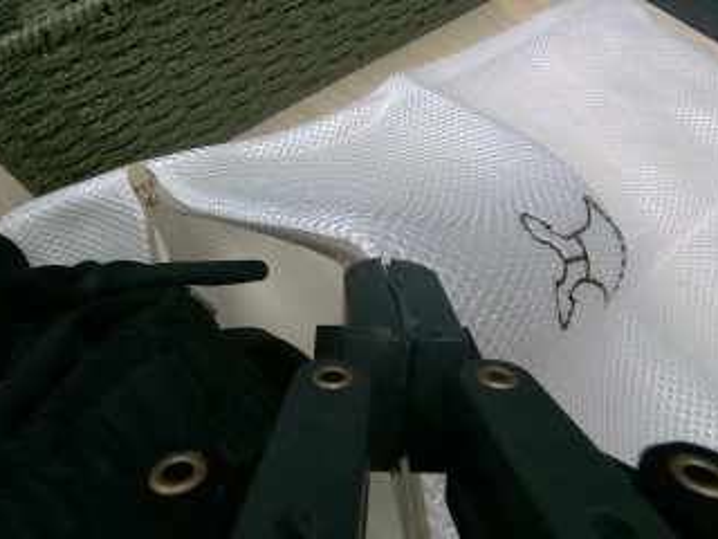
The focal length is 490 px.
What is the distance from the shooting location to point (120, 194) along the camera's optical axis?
0.206m

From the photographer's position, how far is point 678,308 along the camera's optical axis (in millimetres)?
261

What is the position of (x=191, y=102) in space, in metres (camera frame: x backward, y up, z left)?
(-0.290, 0.101, 0.101)

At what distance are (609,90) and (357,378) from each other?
0.340 meters

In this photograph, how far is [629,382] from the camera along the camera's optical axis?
0.784 ft

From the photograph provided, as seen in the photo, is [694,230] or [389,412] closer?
[389,412]

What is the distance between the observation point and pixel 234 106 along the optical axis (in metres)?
0.313

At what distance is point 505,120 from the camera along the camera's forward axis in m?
0.327

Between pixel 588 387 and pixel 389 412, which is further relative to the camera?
pixel 588 387

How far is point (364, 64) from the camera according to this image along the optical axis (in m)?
0.358

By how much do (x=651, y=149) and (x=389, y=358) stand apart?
1.000 ft

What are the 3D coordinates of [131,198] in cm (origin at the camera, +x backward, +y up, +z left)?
(-20.7, 3.1, 9.9)

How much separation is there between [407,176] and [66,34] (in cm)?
17.8

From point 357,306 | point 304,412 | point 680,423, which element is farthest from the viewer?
point 680,423

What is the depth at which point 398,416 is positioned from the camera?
84 mm

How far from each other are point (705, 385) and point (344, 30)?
289 mm

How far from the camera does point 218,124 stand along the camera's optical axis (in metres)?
0.315
